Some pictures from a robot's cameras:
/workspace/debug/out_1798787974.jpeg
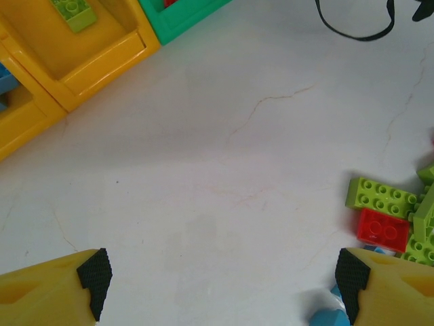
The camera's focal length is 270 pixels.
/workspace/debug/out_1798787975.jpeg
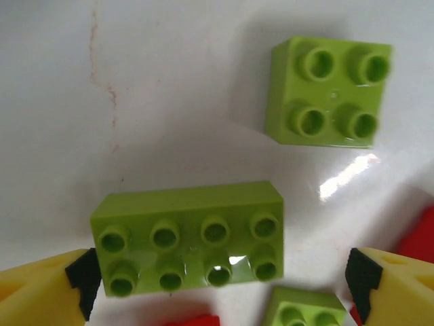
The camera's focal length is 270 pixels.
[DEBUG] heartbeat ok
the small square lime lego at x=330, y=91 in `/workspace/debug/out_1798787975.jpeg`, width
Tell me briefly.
Looks like 3.5 centimeters.
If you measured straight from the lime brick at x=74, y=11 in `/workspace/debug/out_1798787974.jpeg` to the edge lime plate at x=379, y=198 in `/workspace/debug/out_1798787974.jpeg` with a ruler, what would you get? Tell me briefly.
Just about 38.6 centimeters.
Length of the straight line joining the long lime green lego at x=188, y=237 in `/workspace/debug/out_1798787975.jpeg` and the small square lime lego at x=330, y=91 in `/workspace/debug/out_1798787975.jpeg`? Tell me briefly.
Roughly 6.3 centimeters.
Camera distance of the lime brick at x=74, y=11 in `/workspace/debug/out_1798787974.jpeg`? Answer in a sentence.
The camera is 29.3 centimeters from the lime brick at x=74, y=11 in `/workspace/debug/out_1798787974.jpeg`.
